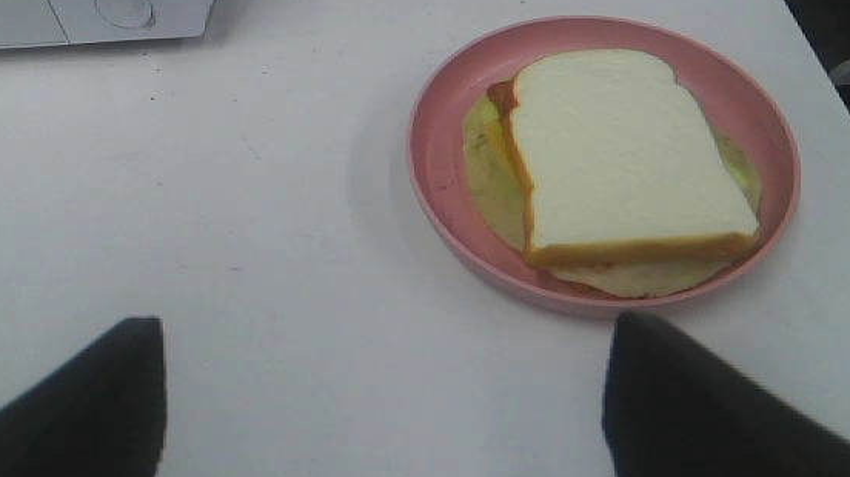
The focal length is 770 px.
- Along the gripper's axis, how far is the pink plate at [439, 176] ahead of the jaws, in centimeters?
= 30.6
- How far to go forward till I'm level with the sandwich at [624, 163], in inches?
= 10.3
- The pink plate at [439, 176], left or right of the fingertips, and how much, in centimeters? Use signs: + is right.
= 3.7
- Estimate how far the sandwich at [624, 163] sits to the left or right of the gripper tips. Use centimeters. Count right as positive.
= 12.6
